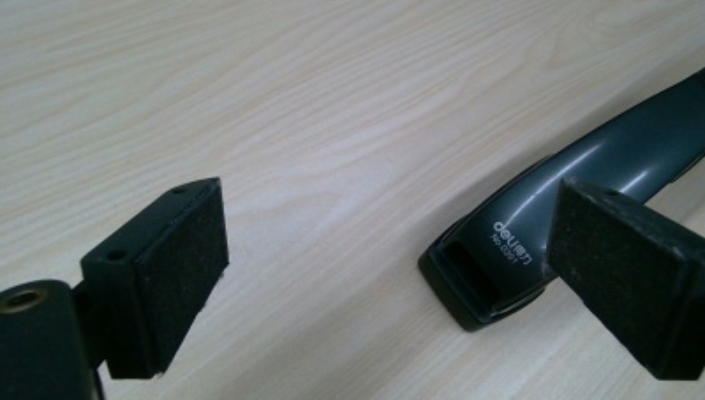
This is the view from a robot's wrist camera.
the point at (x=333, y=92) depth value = 253mm
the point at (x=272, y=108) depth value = 241mm
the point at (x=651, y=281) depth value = 68mm
